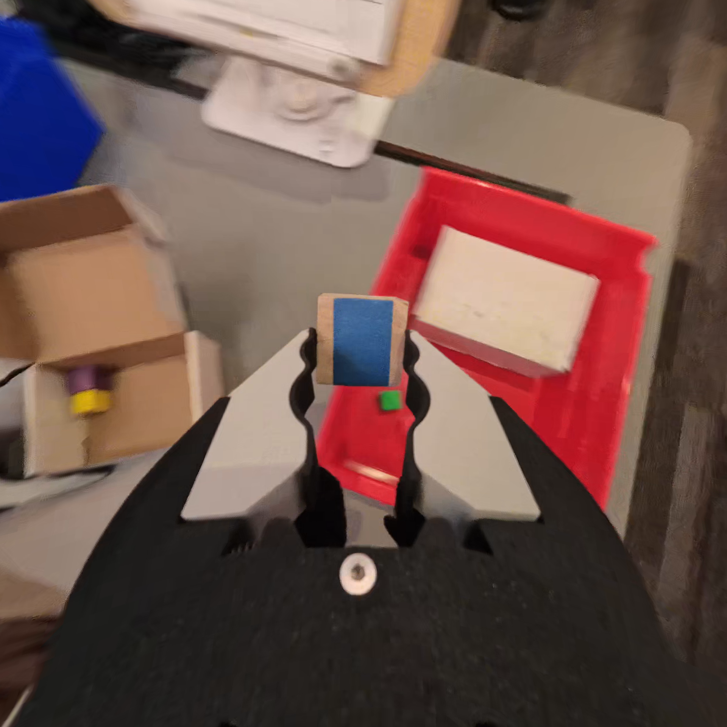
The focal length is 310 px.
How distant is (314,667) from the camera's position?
4.0 centimetres

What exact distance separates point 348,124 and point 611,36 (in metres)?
1.67

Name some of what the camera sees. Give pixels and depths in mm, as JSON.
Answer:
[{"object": "blue bin", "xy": [35, 118], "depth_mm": 323}, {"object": "closed white mailer box", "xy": [500, 306], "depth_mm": 300}, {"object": "small green cube", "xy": [389, 401], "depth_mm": 317}, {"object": "red bin", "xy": [590, 393], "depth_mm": 267}, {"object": "open box", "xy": [138, 413], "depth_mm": 332}]

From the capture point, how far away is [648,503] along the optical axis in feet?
3.02

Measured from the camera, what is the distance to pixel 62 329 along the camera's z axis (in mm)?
289

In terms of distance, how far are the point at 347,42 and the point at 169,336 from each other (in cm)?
30.1

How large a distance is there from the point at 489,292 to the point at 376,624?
0.31 m

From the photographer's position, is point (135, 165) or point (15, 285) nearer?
point (15, 285)

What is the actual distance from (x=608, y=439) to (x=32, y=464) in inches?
19.02

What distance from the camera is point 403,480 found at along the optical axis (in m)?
0.08

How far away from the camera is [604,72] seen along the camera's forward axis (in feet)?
3.96

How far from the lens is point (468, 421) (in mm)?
84

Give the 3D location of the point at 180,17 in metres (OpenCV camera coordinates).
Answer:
(-0.158, -0.298, 0.263)

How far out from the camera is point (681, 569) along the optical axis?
2.908ft

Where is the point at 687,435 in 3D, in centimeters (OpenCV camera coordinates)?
(101.7, 22.6, 95.9)

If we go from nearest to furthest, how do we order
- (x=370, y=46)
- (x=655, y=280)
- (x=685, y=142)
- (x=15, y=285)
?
(x=370, y=46), (x=15, y=285), (x=655, y=280), (x=685, y=142)

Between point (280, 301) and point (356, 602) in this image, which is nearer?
point (356, 602)

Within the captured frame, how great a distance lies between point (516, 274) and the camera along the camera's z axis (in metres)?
0.30
